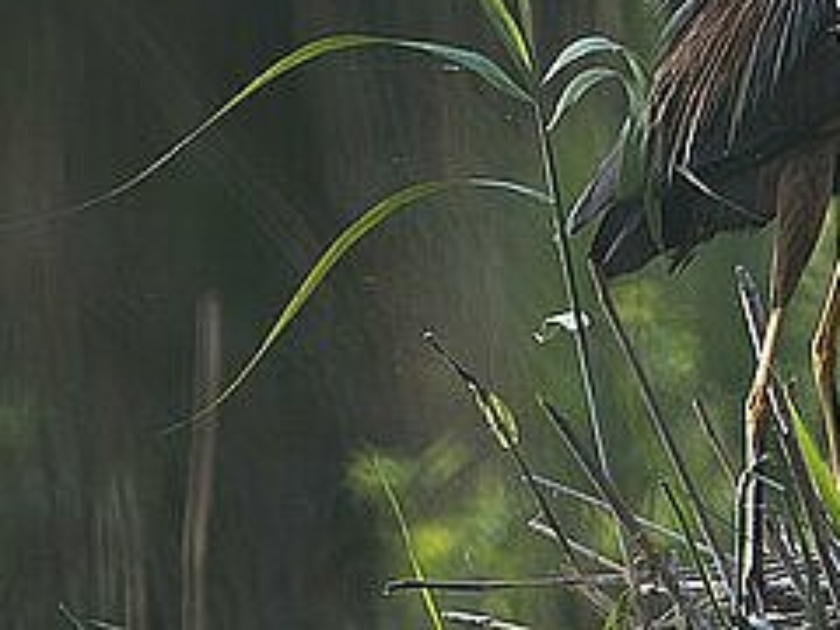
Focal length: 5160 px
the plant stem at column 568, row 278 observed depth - 3.59 metres
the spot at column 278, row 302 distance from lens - 4.08 metres
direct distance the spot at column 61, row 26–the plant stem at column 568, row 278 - 0.75 metres
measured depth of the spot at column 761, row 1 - 3.74 metres
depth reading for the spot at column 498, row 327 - 4.03 metres
